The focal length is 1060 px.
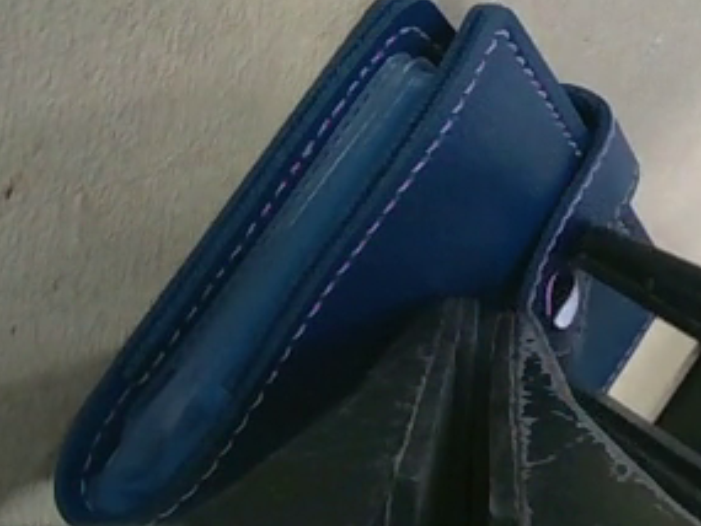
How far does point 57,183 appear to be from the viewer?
11.2 cm

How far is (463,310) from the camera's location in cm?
14.4

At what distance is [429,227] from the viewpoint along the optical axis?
0.14 metres

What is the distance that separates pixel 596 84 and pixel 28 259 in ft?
0.34

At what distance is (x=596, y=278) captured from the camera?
7.05 inches

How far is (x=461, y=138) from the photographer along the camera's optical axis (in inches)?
5.33

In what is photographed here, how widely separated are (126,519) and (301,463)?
4.6cm

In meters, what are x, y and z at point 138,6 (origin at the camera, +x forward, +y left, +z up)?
(0.107, 0.020, 0.025)

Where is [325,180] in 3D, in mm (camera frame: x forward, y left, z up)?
(132, 3, 10)

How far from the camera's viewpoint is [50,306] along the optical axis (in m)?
0.12

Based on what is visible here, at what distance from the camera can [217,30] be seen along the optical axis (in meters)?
0.12

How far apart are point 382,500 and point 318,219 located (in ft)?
0.17

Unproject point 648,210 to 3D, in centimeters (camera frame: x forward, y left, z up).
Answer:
(22.9, -6.6, 1.1)

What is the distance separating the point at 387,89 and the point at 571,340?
0.07 m

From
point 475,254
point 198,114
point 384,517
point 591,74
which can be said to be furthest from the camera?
point 591,74

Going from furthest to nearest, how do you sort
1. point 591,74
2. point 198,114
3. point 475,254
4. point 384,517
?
point 591,74 > point 475,254 > point 198,114 > point 384,517

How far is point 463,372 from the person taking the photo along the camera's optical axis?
0.13 metres

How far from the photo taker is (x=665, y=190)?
23.0 cm

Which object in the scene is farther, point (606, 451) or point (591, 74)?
point (591, 74)

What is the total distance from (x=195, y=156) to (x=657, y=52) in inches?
4.16

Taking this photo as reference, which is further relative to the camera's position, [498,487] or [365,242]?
[365,242]

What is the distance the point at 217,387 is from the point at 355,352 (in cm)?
1.9
